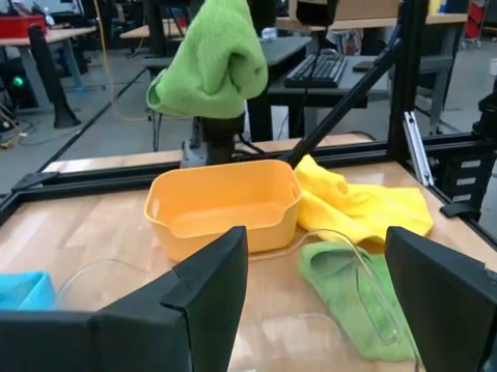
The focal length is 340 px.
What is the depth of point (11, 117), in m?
3.72
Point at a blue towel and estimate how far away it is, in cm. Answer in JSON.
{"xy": [21, 290], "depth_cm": 35.2}
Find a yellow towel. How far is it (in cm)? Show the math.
Position in the image: (355, 208)
Edges: (302, 191), (430, 229)
Size in the image = √((430 − 302)² + (229 − 191)²) = 134 px
Physical size ≈ 19.4 cm
Depth = focal length × physical size / size in the image = 340 × 19.4 / 134 = 49.2 cm
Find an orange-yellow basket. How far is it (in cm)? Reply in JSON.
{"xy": [210, 198], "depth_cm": 54.1}
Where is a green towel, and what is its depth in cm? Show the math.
Position in the image: (215, 76)
Edges: (181, 43), (259, 94)
Size in the image = √((259 − 181)² + (94 − 43)²) = 93 px
Physical size ≈ 7.3 cm
Depth = focal length × physical size / size in the image = 340 × 7.3 / 93 = 26.7 cm
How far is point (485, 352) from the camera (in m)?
0.06
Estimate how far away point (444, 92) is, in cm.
280.2
